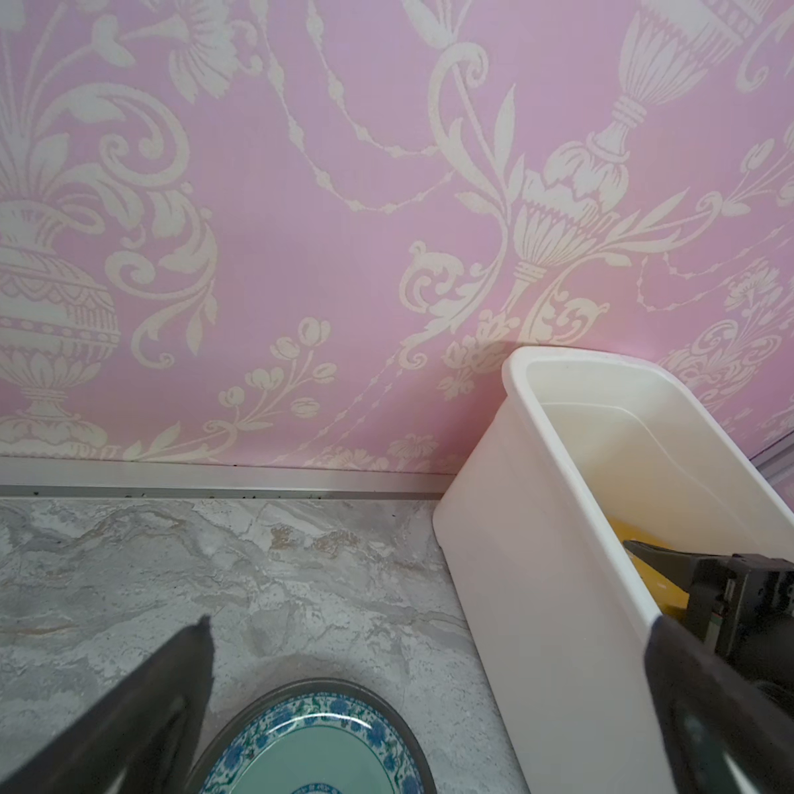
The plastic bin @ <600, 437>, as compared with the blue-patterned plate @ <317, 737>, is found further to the right in the image.
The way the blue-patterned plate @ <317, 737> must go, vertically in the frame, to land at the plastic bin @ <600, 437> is up.
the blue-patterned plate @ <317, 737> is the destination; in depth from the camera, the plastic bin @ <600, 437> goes closer
